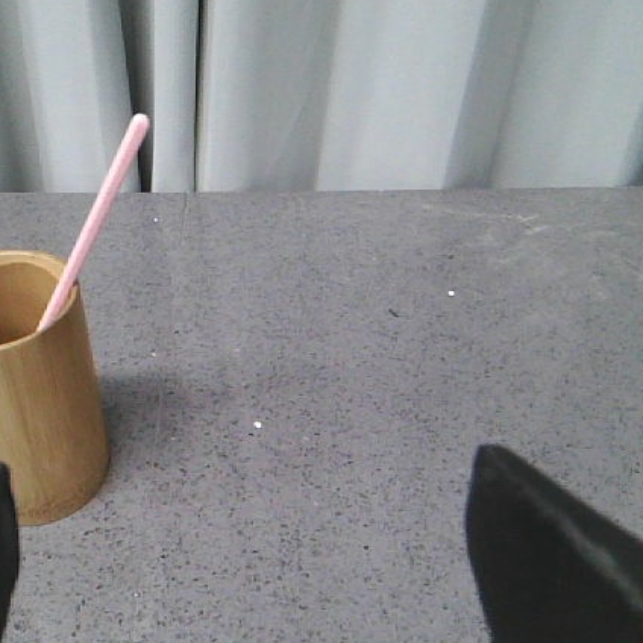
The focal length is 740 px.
in-plane offset from the gripper's centerline to the pale pink chopstick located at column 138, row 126 - left: 2 inches and up: 1 inch
the pale pink chopstick approach depth from fingertips - 9 inches
the bamboo cup lateral position vs fingertips - left: 4 inches
